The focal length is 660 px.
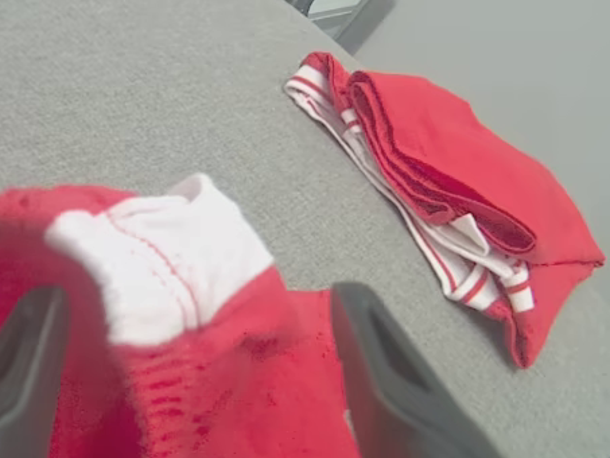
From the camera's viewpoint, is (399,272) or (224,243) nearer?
(224,243)

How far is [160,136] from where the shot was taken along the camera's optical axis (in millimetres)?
275

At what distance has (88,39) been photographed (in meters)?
0.30

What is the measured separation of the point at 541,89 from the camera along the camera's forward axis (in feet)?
3.30

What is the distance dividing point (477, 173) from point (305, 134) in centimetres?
9.6

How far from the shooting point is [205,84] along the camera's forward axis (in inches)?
13.03

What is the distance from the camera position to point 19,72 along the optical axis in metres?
0.25

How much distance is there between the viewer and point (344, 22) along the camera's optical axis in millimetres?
1152

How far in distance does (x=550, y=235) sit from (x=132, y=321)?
1.100 ft

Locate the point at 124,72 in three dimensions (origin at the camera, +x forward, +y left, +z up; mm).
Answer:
(299, 83, 72)

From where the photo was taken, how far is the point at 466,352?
0.30 meters

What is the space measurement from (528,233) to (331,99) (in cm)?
12.6

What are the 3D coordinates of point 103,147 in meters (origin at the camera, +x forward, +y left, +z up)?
(0.248, 0.078, 0.031)

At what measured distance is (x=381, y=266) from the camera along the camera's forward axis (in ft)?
1.01

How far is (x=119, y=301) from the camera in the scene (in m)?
0.09

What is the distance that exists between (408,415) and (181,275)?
0.04 metres

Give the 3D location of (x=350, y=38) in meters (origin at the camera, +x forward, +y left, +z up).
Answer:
(1.134, -0.071, 0.314)

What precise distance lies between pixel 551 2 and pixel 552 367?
76.7 centimetres

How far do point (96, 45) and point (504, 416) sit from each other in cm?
24.5
